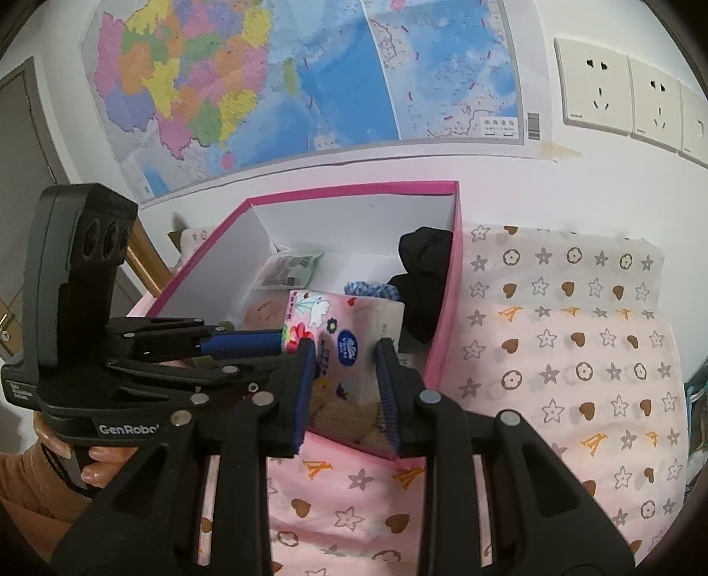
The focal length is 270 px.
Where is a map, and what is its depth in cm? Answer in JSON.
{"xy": [205, 91], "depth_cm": 29.3}
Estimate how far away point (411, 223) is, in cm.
29.3
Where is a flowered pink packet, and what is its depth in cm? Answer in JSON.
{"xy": [345, 327], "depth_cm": 12.3}
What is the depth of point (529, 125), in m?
0.183
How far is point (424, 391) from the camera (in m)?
0.077
